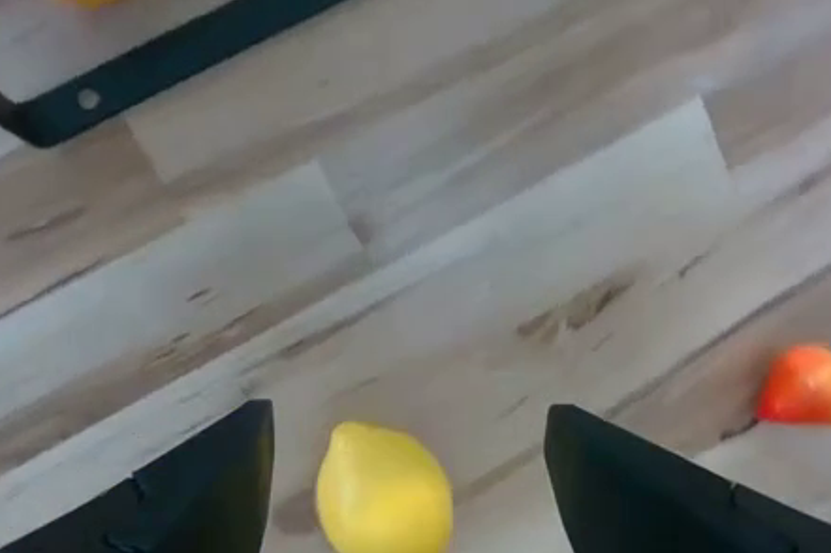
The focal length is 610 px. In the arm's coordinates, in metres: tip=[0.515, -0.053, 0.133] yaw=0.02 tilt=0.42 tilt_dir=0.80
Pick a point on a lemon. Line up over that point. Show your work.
Lemon: pixel (382, 493)
Spot straight below the gripper: (289, 365)
Error right in the picture: about 0.021 m
Error up in the picture: about -0.037 m
Picture right, in the arm's axes = (cos(yaw), sin(yaw)) = (cos(0.02), sin(0.02)) = (1.000, 0.020)
Picture up, in the arm's axes = (-sin(yaw), cos(yaw)) = (-0.020, 1.000)
Move = error right * picture right + error up * picture up = 0.021 * (1.000, 0.020) + (-0.037) * (-0.020, 1.000) = (0.022, -0.037) m
New position = tip + move = (0.515, -0.053) + (0.022, -0.037) = (0.537, -0.090) m
Distance to move = sqrt(0.022^2 + (-0.037)^2) = 0.043 m
Lined up before the move (within 0.02 m)? 0.043 >= 0.02, so no
